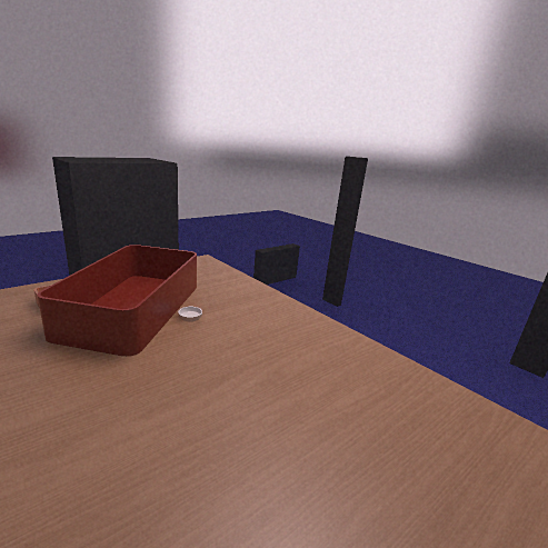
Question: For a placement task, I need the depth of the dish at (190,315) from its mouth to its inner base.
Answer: 0.010 m

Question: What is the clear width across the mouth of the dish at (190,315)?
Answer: 0.048 m

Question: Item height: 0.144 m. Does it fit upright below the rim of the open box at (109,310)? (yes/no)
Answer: no

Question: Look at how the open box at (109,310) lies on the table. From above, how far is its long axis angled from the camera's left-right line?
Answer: 83°

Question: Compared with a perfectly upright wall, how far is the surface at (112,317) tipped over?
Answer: 0°

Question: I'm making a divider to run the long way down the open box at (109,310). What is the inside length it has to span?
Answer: 0.346 m

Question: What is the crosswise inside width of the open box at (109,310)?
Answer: 0.186 m

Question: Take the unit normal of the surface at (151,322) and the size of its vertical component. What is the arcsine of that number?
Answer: 0°

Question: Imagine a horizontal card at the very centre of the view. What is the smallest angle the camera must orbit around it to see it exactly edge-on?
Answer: 20°

